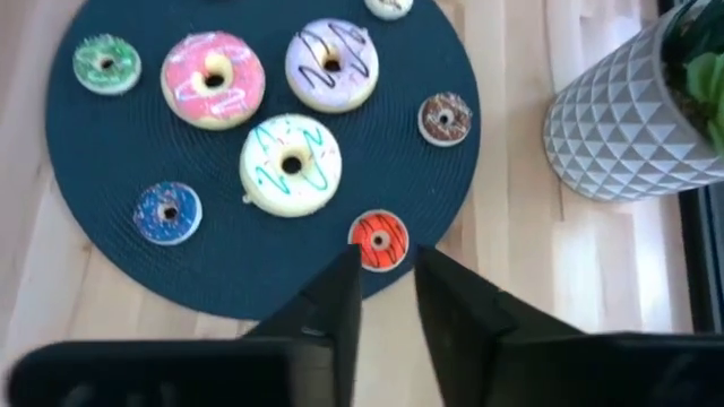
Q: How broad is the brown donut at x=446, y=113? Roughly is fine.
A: 0.05 meters
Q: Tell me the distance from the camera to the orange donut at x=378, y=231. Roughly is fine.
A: 0.30 meters
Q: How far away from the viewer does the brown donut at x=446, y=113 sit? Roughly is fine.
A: 0.33 meters
